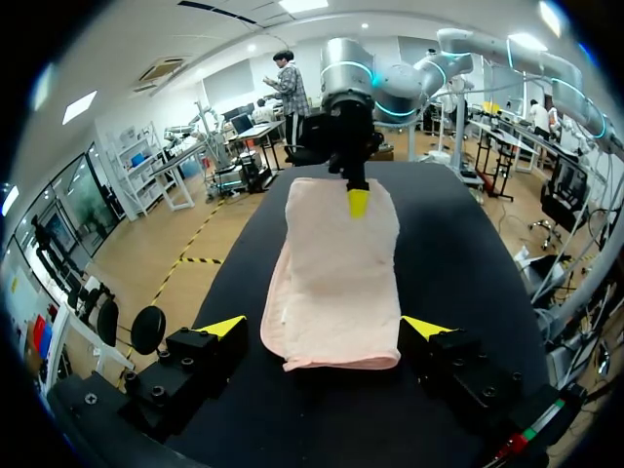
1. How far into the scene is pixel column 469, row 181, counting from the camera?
~69.7 inches
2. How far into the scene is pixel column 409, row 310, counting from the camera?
~11.8 inches
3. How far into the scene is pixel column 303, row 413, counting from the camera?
~8.0 inches
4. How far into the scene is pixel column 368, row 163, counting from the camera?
~29.2 inches
